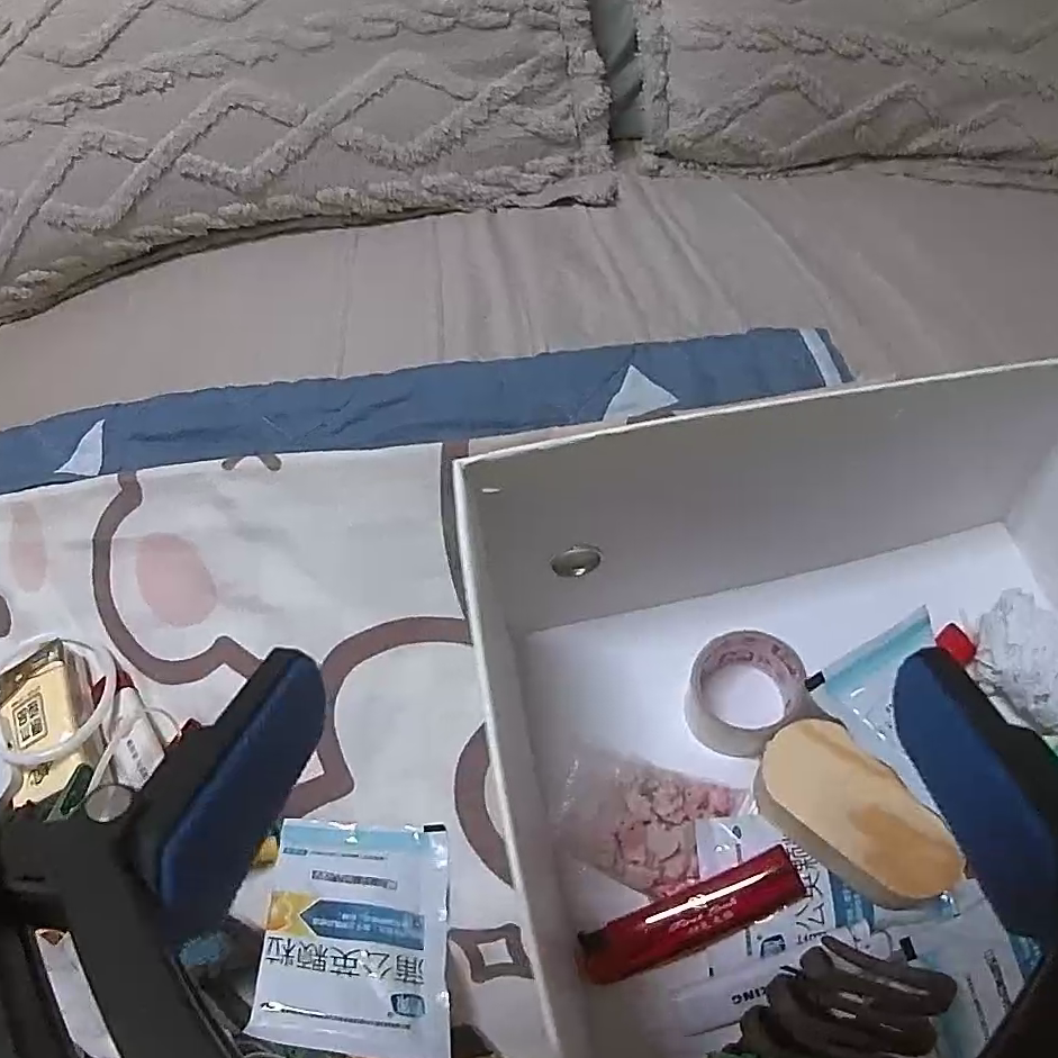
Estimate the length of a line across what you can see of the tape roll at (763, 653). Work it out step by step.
True span ~ 4.9 cm
Opposite edges: (692, 732), (793, 649)
Span in pixels = sqrt((793 - 692)**2 + (732 - 649)**2) = 131 px
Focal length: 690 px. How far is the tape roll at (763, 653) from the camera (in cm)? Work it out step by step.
Depth = focal length * true span / span in pixels = 690 * 4.9 / 131 = 25.8 cm
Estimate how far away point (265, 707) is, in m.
0.088
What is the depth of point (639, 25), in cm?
49.2
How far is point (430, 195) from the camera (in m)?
0.521
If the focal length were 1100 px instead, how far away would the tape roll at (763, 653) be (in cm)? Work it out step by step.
Depth = focal length * true span / span in pixels = 1100 * 4.9 / 131 = 41.1 cm
